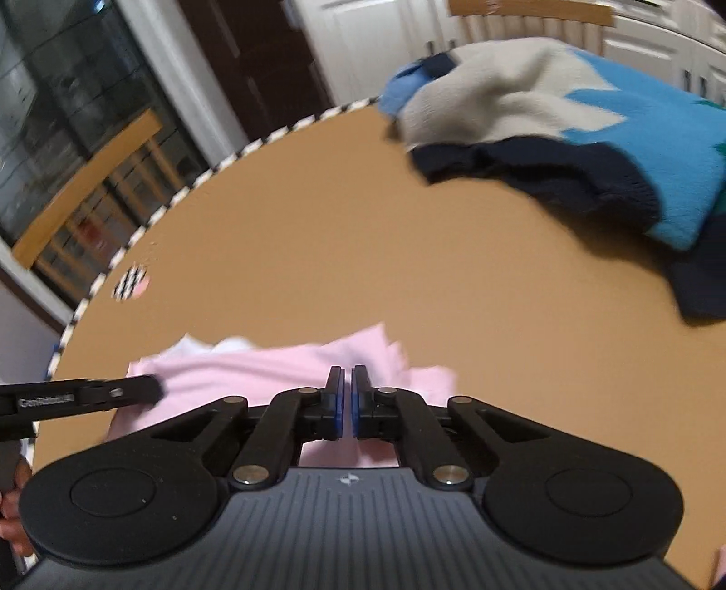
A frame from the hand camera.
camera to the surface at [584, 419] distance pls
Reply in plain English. The camera is separated from the surface at [584, 419] by 0.137 m.
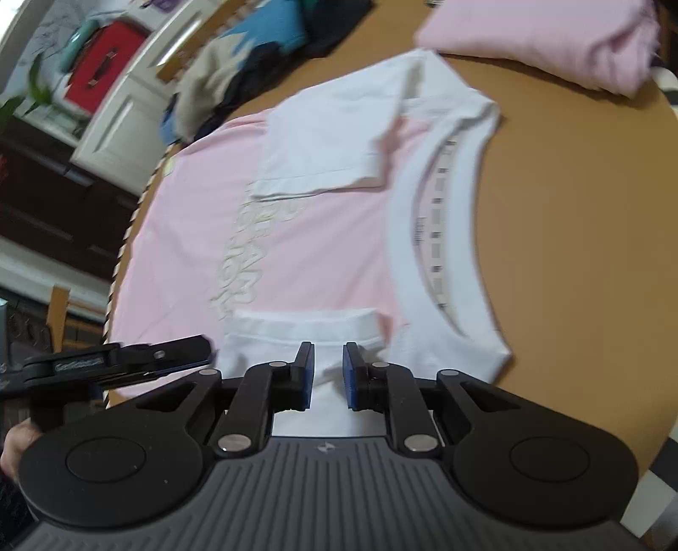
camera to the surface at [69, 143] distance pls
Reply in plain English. The camera is separated from the surface at [69, 143] by 1.060 m.
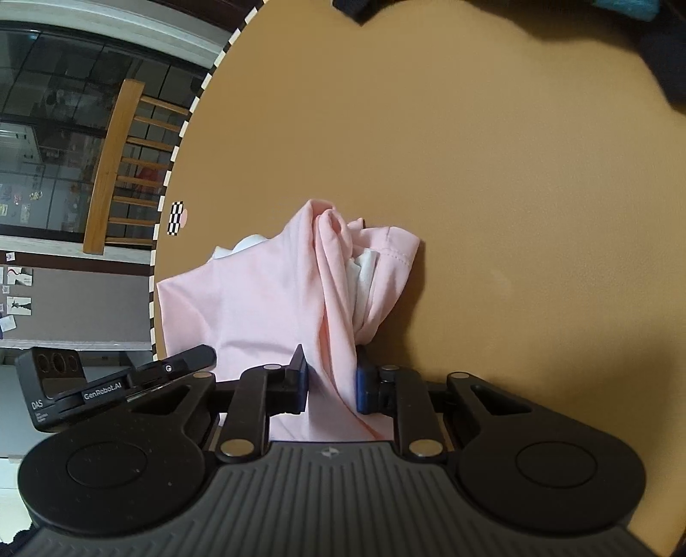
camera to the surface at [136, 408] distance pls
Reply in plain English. The camera is separated from the surface at [136, 408] by 0.064 m.
